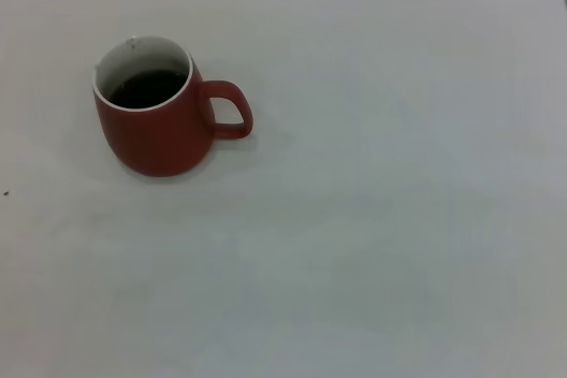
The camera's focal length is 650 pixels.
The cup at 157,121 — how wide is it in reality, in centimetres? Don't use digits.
ten centimetres
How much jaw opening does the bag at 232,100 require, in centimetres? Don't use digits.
not in this picture
